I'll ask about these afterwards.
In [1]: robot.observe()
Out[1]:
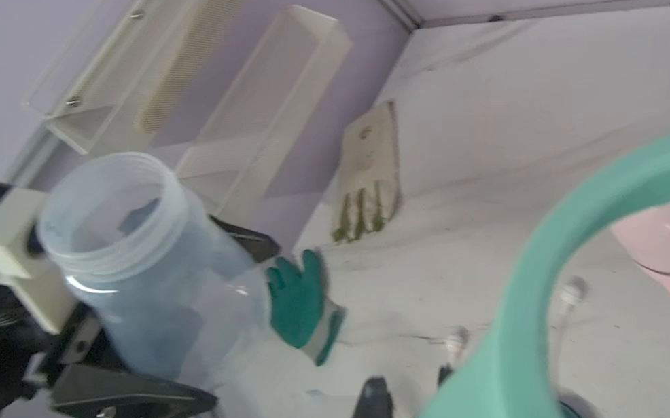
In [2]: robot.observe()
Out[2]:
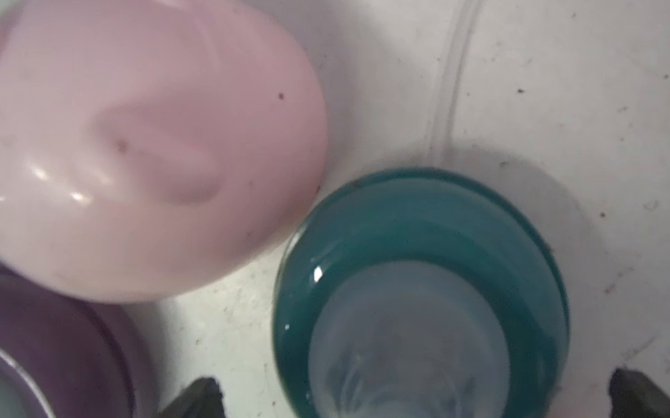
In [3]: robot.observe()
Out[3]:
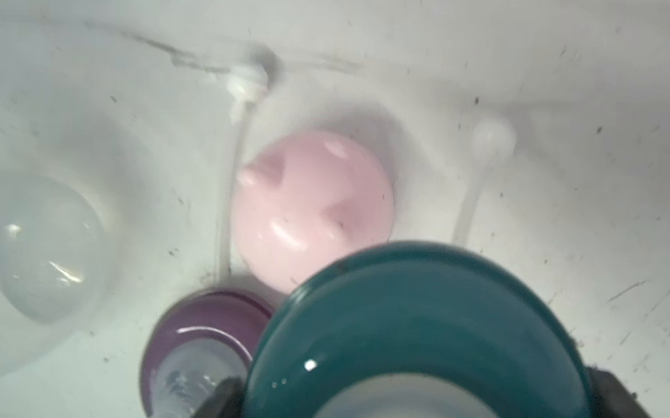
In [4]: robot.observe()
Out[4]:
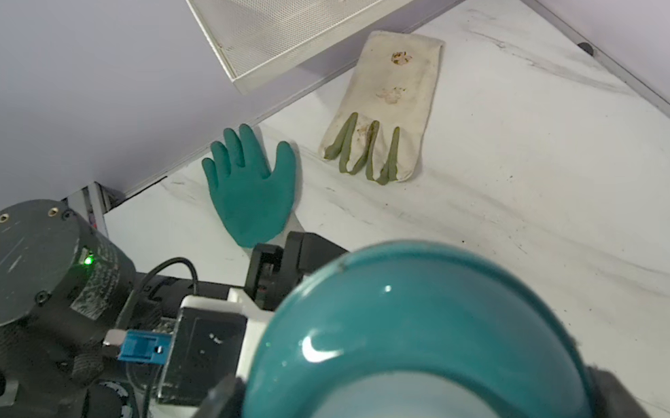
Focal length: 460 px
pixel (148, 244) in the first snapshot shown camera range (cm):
22.6
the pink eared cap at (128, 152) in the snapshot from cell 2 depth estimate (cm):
7.7
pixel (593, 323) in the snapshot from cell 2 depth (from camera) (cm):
10.9
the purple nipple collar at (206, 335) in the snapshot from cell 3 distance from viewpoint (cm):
21.4
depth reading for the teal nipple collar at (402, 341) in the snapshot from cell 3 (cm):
7.6
